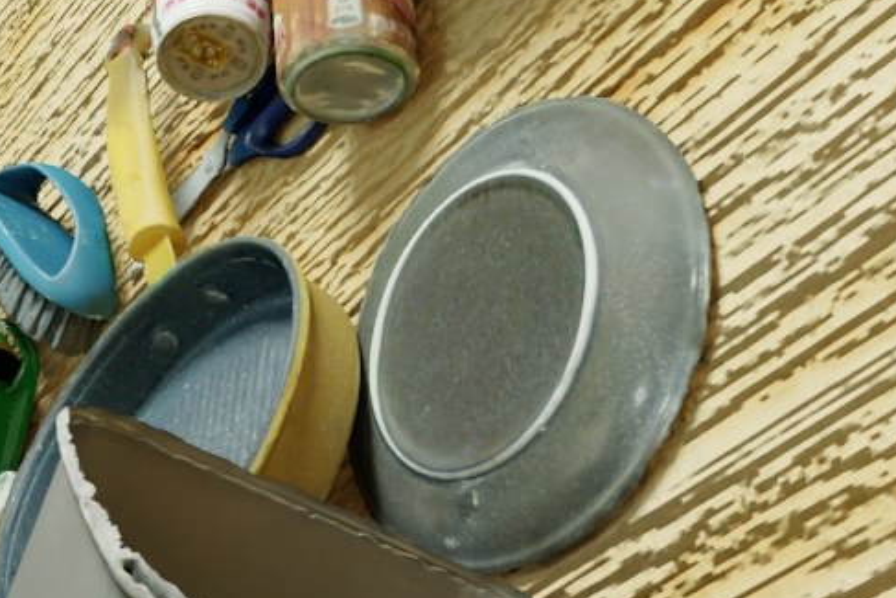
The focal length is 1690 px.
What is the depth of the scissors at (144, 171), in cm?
78.7
